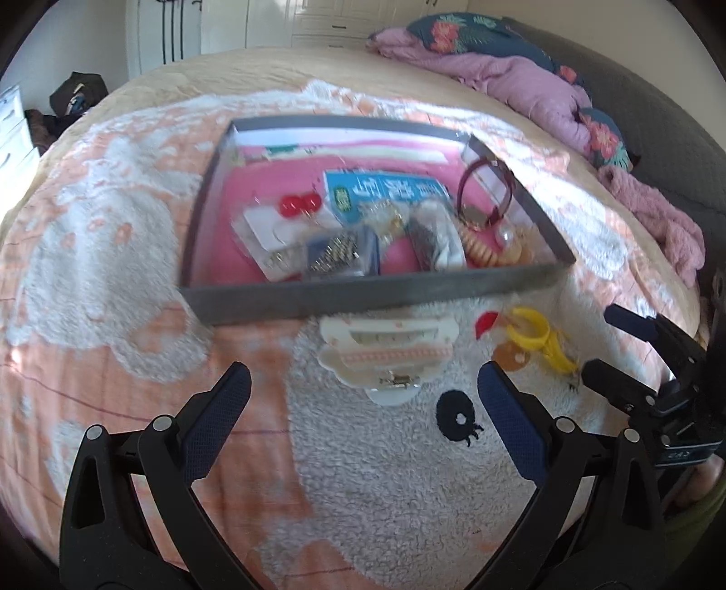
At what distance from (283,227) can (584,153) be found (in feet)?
3.60

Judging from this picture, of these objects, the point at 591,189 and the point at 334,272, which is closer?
the point at 334,272

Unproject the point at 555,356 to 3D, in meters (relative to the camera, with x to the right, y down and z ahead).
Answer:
(0.142, 0.049, 0.166)

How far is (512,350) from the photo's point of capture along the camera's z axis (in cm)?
17.6

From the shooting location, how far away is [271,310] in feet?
0.49

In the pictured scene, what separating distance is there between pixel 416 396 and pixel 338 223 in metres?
0.14

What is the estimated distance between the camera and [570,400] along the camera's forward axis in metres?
0.15

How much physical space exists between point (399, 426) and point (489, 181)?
296 millimetres

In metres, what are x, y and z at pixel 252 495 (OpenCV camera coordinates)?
(-0.053, 0.098, 0.099)

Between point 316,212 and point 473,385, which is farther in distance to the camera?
point 316,212

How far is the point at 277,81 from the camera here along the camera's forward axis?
48.7 centimetres

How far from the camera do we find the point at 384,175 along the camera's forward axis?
26.2cm

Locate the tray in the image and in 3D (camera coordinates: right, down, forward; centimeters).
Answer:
(363, 293), at (0.1, 0.2, 15.6)

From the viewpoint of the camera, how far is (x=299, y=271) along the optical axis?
17.4 centimetres

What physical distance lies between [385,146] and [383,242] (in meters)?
0.18

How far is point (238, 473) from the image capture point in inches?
4.11

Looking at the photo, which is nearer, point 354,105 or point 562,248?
point 562,248

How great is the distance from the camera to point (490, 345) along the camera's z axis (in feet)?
0.58
